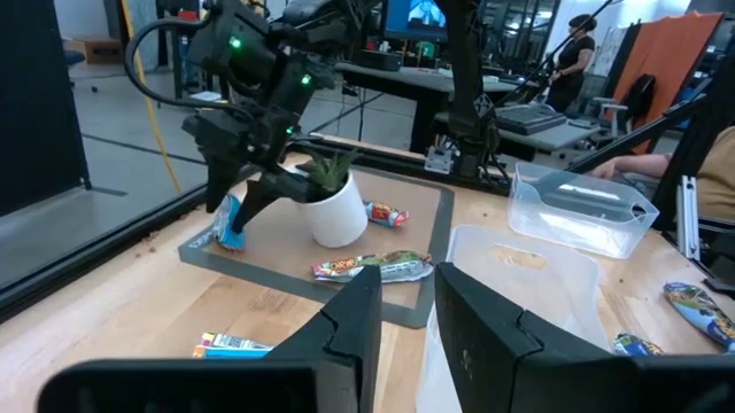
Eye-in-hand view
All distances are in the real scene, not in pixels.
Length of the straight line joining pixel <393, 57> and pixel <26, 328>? Around 45.8 inches
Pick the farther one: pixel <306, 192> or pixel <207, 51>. Pixel <306, 192>
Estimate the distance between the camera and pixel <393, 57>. Around 48.3 inches
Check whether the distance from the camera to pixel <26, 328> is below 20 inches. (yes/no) Yes
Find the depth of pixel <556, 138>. Around 41.8 inches
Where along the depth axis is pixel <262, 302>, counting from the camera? Around 14.1 inches
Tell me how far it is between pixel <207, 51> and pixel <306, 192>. Around 6.5 inches
